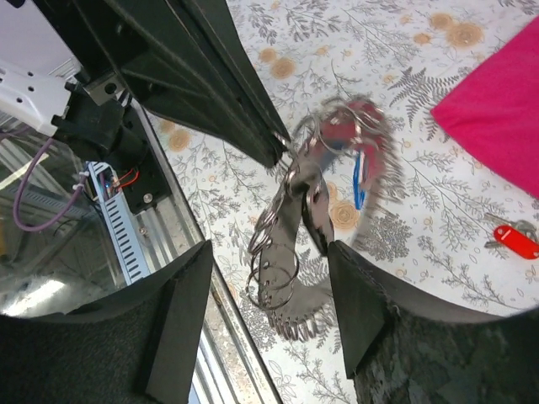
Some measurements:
If I nudge the red tag at (506, 235) horizontally to decrease its separation from the gripper, does it move right or left?
a) right
b) left
b)

To push the red tag at (506, 235) toward the gripper, which side of it should your hand go on, left or right, as seen from the camera?
a) left
b) right
b)

Which side border of the image, right or left, has more space between it and the pink cloth at (489, 114)?
a) right
b) left
b)

